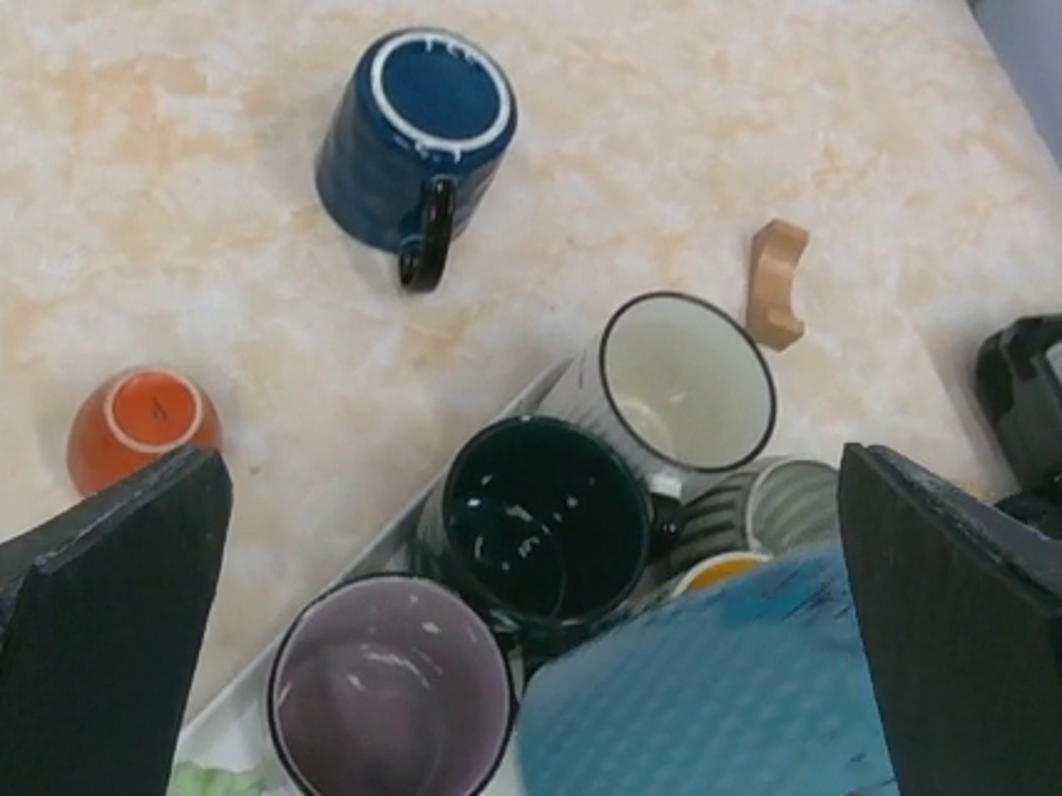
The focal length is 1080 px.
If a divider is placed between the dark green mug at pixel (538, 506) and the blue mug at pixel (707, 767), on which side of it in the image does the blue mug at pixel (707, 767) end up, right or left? Right
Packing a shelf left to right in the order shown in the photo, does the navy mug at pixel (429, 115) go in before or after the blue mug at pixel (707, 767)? Before
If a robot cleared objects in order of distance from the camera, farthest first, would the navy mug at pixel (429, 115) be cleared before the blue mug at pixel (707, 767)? Yes
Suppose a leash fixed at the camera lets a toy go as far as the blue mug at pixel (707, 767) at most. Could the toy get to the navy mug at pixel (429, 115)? No
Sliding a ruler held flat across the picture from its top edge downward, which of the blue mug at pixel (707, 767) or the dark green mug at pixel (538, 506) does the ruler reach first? The dark green mug
